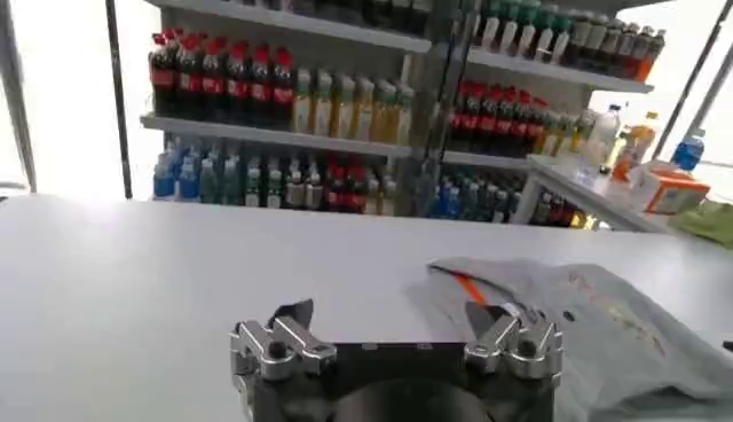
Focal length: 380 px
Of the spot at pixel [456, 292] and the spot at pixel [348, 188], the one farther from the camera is the spot at pixel [348, 188].
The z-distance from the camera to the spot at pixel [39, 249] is 402 mm.
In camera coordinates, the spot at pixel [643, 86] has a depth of 1527 mm.
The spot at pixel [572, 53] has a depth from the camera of 1415 mm.
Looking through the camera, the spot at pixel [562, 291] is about 459 mm away.
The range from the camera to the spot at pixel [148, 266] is 408 mm.
